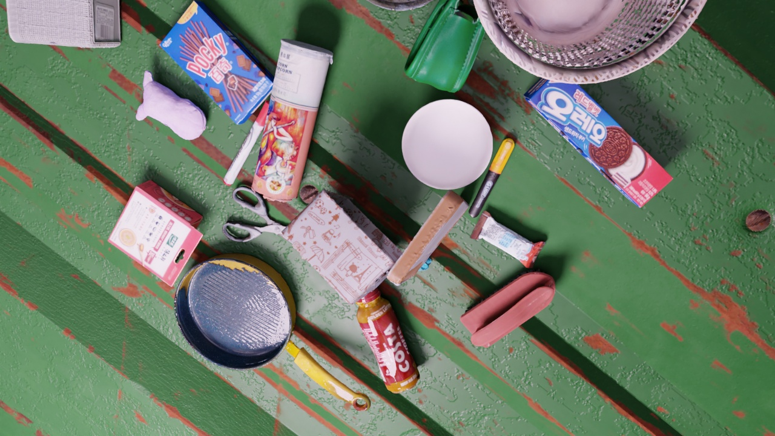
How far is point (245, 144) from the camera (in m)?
0.816
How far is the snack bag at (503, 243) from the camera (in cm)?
79.8
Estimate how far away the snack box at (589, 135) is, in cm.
72.2
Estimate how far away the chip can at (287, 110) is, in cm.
77.6
